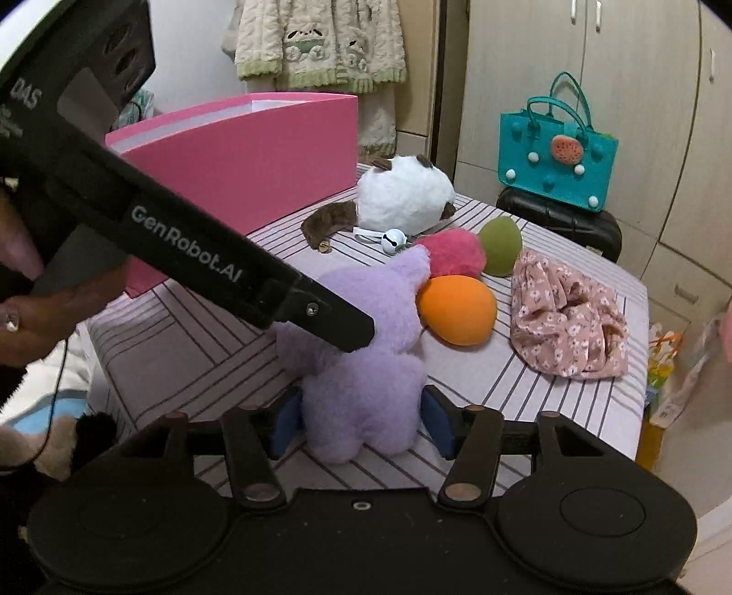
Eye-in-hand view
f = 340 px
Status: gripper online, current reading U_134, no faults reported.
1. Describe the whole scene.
A black gripper is in front of a table with a striped covering, where a purple soft toy sits near rounded orange, pink and green items. A pink box, a white fluffy item and a crumpled floral fabric are also on the table. Behind it are pale cupboards, a teal bag on a black case and a hanging fluffy garment.
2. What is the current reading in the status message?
U_134
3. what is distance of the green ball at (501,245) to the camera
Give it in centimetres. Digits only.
23.6
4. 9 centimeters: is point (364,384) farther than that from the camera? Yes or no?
Yes
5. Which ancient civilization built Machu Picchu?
The Inca
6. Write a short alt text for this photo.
A gripper reaches around a fuzzy purple soft toy on a striped tabletop.
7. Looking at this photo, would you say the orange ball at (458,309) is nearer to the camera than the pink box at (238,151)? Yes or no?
Yes
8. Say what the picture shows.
The picture shows a black gripper at a table holding soft toys, a pink box and a floral piece of fabric.
